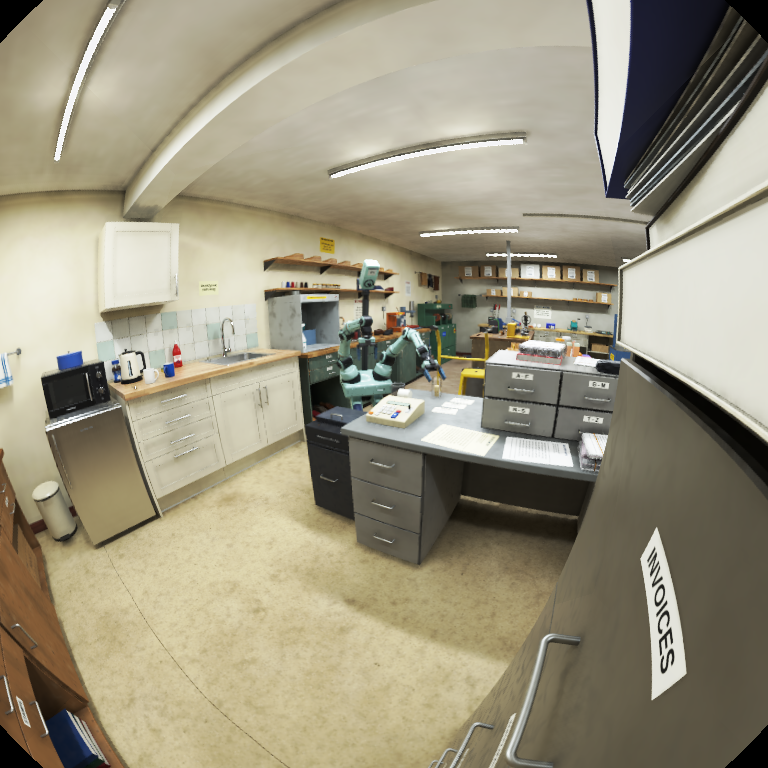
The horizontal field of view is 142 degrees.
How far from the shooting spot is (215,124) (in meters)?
0.873

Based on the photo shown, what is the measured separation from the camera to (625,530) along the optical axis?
0.496 ft

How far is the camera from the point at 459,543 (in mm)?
1579

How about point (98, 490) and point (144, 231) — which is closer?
point (98, 490)

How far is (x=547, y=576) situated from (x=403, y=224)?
4160 millimetres

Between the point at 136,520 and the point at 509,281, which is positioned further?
the point at 509,281

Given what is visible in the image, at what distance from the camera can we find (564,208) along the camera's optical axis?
2.547 meters

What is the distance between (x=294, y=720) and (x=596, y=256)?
23.135ft

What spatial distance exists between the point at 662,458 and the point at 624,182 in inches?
7.91

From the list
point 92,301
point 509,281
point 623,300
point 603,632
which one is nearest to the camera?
point 603,632

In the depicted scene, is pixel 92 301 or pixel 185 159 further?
pixel 92 301

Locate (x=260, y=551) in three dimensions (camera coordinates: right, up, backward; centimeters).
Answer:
(-70.8, -96.0, -149.7)

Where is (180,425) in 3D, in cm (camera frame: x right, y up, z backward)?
(-139.5, -28.5, -179.3)

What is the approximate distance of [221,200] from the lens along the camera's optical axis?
7.535 feet

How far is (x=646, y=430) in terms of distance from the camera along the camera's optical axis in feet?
0.509

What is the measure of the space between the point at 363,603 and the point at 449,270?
24.743 ft

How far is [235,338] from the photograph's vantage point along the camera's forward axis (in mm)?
2759

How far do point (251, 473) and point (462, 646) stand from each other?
2.044 metres

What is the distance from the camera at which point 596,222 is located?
2754 millimetres

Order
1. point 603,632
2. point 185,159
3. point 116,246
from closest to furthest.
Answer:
point 603,632 → point 185,159 → point 116,246

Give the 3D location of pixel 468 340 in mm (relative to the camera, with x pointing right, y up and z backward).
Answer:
(2143, 1103, -7600)

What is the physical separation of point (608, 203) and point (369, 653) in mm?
3833

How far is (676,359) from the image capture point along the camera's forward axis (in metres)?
0.090
